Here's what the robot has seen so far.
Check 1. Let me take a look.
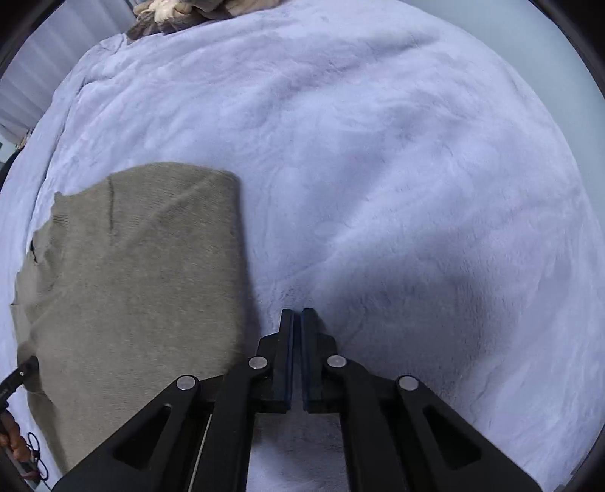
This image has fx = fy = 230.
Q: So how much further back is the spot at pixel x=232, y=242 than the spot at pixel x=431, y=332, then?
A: 2.5 centimeters.
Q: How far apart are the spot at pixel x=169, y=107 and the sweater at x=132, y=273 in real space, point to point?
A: 12.1 centimeters.
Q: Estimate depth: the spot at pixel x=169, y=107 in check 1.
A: 12.6 centimeters.
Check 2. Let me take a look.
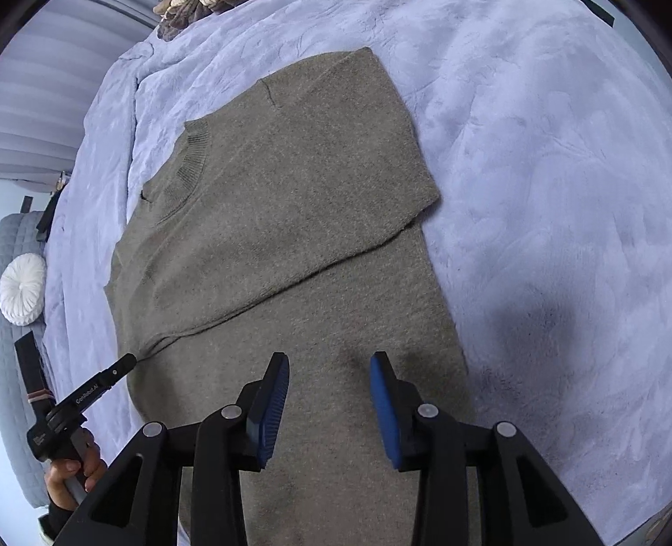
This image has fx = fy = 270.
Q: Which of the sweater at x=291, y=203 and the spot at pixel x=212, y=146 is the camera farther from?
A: The spot at pixel x=212, y=146.
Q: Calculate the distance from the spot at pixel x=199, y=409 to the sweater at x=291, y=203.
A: 21.5 centimeters.
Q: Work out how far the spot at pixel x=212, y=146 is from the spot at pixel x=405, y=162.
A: 19.0 centimeters.
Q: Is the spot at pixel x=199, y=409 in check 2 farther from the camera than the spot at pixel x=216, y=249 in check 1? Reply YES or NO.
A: YES.
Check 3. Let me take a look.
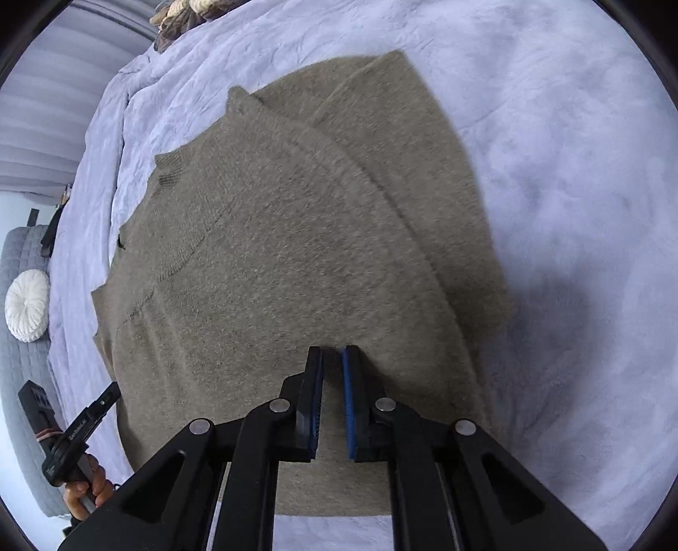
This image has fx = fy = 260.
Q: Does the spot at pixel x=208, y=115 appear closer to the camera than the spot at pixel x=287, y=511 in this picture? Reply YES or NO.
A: NO.
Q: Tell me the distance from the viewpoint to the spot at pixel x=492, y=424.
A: 8.8 centimeters.
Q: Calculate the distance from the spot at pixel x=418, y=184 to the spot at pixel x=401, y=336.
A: 6.4 centimeters.
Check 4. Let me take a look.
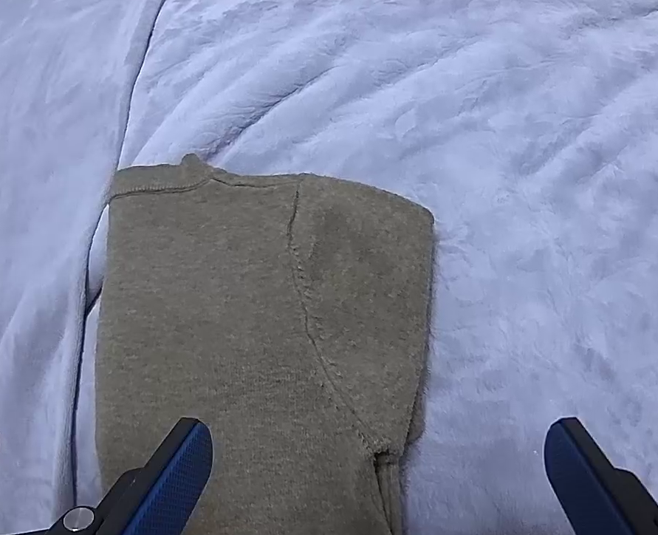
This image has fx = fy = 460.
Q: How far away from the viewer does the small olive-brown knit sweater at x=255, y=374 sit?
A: 26.3 centimeters.
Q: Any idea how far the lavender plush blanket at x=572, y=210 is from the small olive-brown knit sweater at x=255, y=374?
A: 24.3 centimeters.
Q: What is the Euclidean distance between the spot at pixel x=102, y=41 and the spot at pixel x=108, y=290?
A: 31.9 centimeters.
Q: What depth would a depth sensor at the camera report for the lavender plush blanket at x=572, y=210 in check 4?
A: 29.2 centimeters.
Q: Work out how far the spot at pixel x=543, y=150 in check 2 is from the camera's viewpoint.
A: 11.3 centimeters.
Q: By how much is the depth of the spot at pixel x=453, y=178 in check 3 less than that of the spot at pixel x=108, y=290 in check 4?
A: 20.0 centimeters.
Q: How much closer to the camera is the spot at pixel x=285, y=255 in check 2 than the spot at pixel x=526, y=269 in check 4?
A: 9.8 centimeters.
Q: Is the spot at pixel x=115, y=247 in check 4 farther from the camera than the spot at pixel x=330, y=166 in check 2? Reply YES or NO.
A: YES.
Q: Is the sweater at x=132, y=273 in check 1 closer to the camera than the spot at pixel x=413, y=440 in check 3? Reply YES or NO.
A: NO.
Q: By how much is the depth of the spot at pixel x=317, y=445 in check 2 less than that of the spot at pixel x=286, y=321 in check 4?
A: 10.4 centimeters.
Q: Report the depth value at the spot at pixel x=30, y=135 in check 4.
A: 40.2 centimeters.
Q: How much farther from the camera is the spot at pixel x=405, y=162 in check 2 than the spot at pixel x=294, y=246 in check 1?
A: 4.9 centimeters.
